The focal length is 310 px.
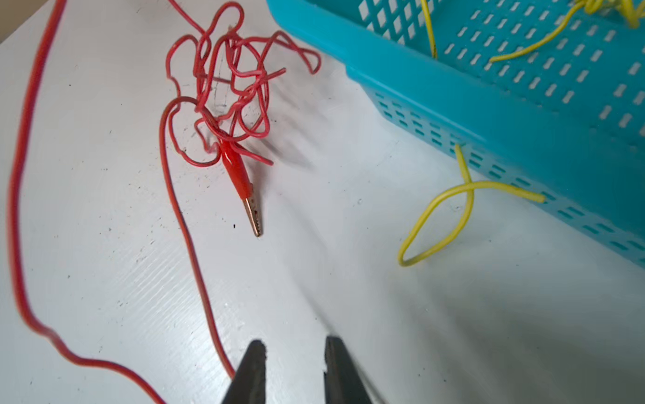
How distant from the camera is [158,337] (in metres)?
0.20

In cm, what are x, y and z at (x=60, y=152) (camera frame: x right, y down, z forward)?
(-24.8, -4.4, 27.2)

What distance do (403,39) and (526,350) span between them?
17.1cm

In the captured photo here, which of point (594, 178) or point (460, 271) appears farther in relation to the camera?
point (460, 271)

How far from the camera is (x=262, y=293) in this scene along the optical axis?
19.4 centimetres

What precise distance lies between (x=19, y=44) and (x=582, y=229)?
570 millimetres

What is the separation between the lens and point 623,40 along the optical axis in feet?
0.62

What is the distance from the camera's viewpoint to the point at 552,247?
17.0 centimetres

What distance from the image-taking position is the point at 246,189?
211 millimetres

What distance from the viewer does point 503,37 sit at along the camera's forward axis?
206 mm

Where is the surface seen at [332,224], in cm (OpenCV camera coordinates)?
(0.5, 1.2, 19.7)

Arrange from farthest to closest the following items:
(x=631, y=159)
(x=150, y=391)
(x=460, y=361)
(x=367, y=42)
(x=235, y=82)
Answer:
(x=235, y=82) > (x=150, y=391) > (x=460, y=361) > (x=367, y=42) > (x=631, y=159)

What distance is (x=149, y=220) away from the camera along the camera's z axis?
22.8 cm

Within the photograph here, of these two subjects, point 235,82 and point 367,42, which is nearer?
point 367,42

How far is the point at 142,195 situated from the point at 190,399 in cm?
13.8

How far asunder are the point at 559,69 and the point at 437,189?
0.10 meters

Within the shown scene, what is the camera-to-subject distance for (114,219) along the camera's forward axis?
0.23 meters
